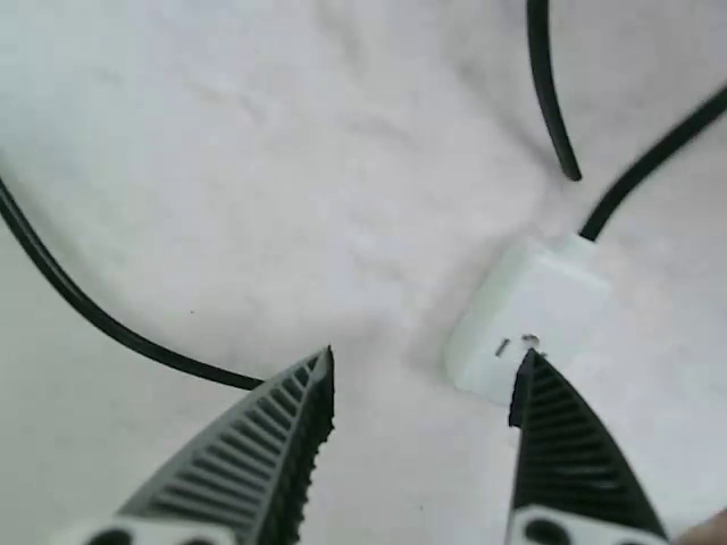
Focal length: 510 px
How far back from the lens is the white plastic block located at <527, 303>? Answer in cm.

16.5 cm

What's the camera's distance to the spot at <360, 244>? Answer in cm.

15.6 cm

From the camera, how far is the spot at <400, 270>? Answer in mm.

160 mm

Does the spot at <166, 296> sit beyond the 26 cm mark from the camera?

no

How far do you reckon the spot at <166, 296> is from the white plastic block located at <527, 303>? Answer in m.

0.115 m

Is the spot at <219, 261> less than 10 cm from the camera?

no

